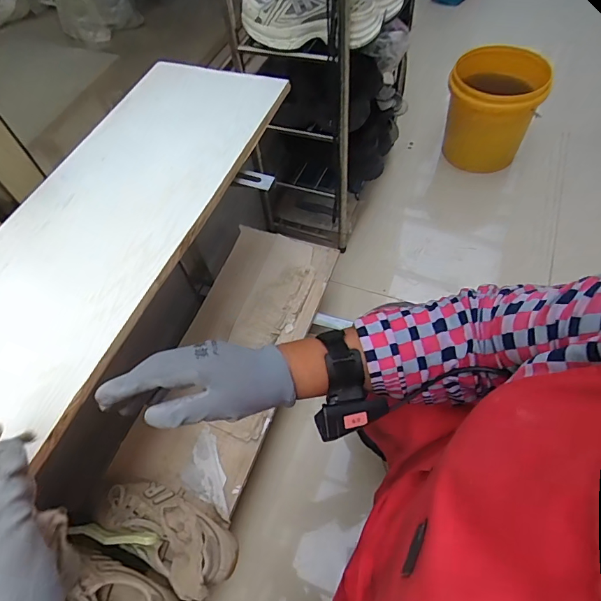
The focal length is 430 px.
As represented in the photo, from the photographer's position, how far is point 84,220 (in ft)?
1.809

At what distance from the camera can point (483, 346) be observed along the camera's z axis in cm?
39.8

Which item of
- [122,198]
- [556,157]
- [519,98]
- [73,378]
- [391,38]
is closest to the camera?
[73,378]

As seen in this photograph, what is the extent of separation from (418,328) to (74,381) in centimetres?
34.8

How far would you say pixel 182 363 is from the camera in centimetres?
37.0

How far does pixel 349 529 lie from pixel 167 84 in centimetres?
126.9

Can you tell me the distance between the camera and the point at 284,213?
1181mm

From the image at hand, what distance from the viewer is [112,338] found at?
0.456 metres

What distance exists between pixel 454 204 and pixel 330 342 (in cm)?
112.1

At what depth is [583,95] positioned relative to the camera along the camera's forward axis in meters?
1.083

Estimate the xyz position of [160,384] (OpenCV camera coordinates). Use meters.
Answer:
(-0.119, 0.071, 0.363)

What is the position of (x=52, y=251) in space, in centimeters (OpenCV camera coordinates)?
(-30.7, -6.0, 53.1)

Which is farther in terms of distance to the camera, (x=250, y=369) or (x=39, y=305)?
(x=39, y=305)

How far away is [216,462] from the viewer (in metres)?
0.755

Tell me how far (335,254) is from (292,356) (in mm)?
562

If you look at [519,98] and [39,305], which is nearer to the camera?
[39,305]

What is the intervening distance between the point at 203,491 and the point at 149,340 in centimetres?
40.7

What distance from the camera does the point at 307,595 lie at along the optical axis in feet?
4.040

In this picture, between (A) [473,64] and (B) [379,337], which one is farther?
(A) [473,64]

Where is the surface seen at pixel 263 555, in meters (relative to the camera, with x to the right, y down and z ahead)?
(-0.109, 0.743, 1.243)

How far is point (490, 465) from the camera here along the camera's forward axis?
10.85 inches

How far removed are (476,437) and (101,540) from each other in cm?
60.5

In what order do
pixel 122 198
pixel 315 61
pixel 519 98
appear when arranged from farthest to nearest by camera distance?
pixel 519 98 → pixel 315 61 → pixel 122 198
